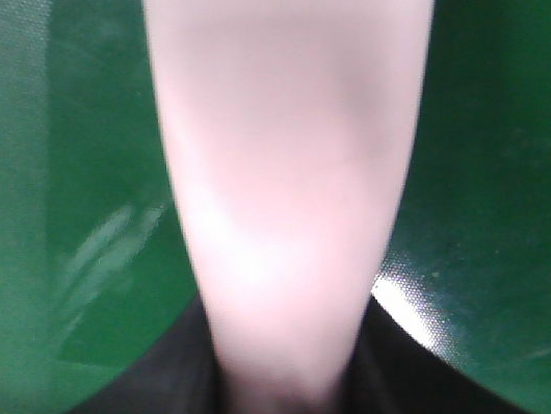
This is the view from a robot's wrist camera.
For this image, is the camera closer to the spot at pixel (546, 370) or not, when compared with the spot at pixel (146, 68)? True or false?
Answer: False.
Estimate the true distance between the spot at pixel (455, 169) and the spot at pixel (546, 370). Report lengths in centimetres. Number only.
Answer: 8.8
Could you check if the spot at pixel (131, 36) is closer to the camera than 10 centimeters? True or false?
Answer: False.
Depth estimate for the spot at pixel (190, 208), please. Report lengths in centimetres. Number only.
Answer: 8.5
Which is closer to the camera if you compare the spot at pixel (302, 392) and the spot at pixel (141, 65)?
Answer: spot at pixel (302, 392)
